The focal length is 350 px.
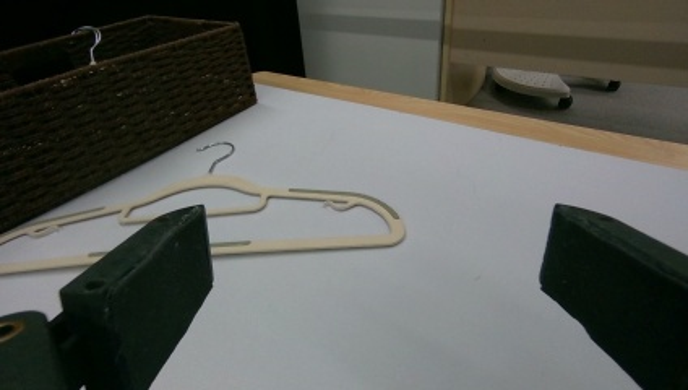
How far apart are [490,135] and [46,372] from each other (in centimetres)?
43.7

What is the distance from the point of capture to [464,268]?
26.9cm

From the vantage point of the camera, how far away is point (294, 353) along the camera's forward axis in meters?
0.229

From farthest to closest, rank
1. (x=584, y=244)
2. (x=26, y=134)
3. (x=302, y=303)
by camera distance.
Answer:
1. (x=26, y=134)
2. (x=302, y=303)
3. (x=584, y=244)

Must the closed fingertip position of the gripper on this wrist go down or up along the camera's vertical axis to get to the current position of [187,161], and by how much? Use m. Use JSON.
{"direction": "up", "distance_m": 0.048}

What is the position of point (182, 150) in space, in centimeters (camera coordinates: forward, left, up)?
(46.6, 21.3, 5.9)

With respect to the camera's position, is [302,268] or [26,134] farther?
[26,134]

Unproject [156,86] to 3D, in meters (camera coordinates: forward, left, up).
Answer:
(0.431, 0.230, 0.132)

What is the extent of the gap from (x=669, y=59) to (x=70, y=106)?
1497mm

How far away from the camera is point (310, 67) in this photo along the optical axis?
174.4 centimetres

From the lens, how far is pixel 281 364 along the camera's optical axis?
0.734ft

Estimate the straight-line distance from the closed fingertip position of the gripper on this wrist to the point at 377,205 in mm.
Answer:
224

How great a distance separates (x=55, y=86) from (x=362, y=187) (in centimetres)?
32.8

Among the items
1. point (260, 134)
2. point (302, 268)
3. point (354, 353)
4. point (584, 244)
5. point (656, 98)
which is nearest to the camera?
point (584, 244)

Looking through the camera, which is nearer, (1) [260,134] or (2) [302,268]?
(2) [302,268]

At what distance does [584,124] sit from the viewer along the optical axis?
1.558 m

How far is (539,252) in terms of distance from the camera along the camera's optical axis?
273 mm

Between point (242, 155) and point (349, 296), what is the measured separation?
0.254 metres

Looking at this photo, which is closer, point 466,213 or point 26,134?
point 466,213

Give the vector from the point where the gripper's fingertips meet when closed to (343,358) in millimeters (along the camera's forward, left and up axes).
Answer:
(111, 9, -97)

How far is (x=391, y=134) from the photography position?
1.455 ft

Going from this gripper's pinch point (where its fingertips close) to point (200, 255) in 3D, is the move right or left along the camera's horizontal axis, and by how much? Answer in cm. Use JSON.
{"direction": "left", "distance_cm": 4.4}

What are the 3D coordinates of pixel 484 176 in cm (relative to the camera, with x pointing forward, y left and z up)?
(35.6, -14.3, 1.8)

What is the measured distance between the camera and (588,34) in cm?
115.6

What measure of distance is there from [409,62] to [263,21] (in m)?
0.624

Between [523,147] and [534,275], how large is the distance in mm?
184

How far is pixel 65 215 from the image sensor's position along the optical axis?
37.6 cm
